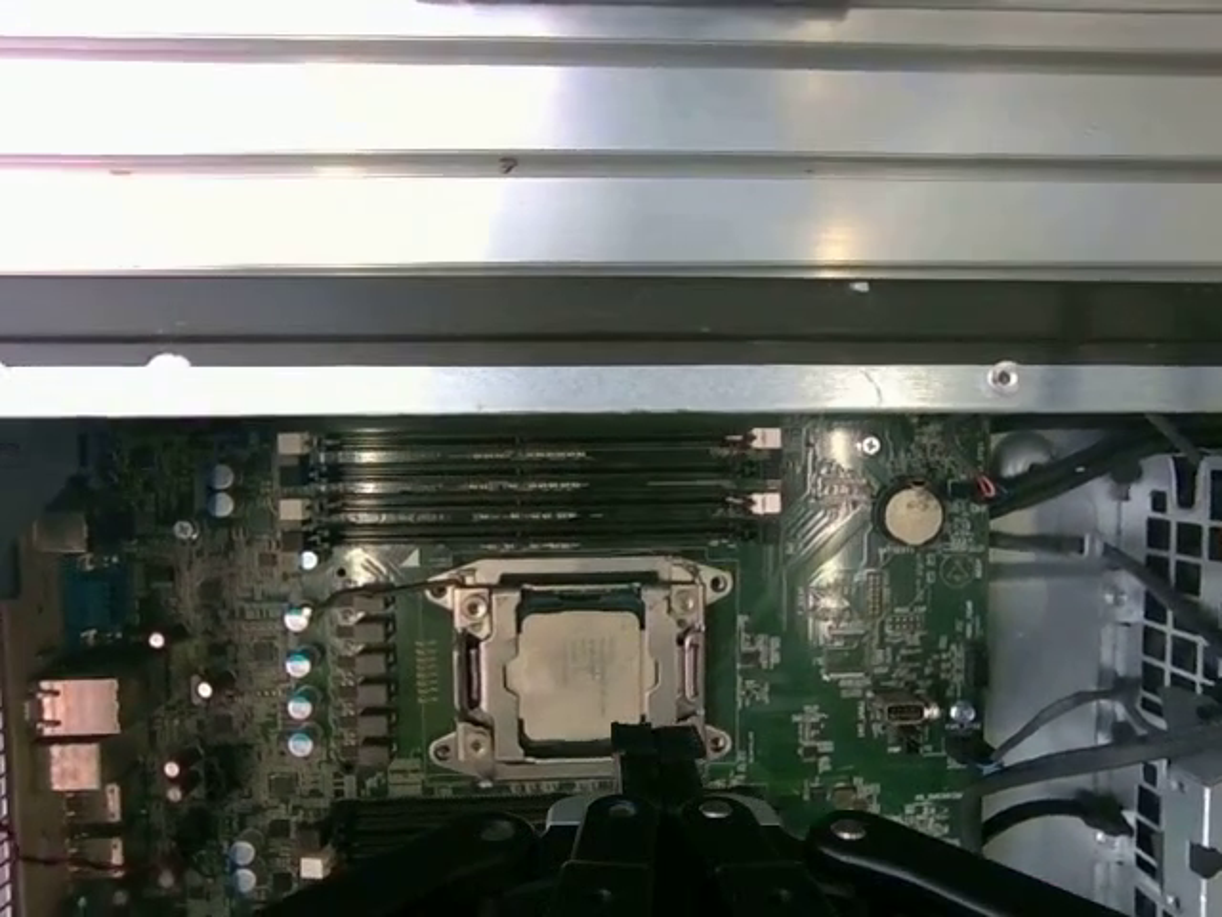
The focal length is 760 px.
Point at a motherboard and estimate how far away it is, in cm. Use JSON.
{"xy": [350, 635], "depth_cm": 25.4}
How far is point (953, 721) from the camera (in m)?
0.269
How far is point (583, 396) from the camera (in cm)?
10.5
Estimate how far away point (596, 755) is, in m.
0.255
